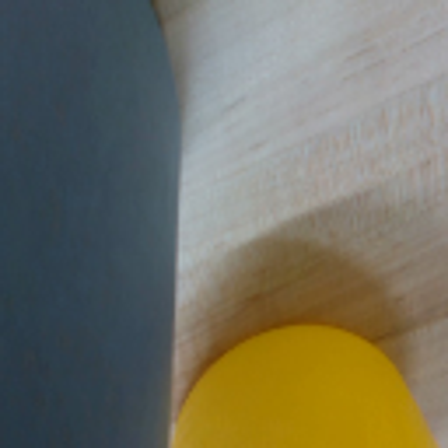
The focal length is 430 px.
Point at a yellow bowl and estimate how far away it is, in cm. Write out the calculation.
Pixel: (302, 390)
Endpoints: (194, 386), (404, 386)
Span in the image = 404 − 194 = 210 px
Actual span ≈ 6.4 cm
Distance = focal length × actual span ÷ span in the image = 430 × 6.4 ÷ 210 = 13.1 cm
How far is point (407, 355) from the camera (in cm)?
14.7
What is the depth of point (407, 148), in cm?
11.4
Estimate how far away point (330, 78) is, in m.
0.104
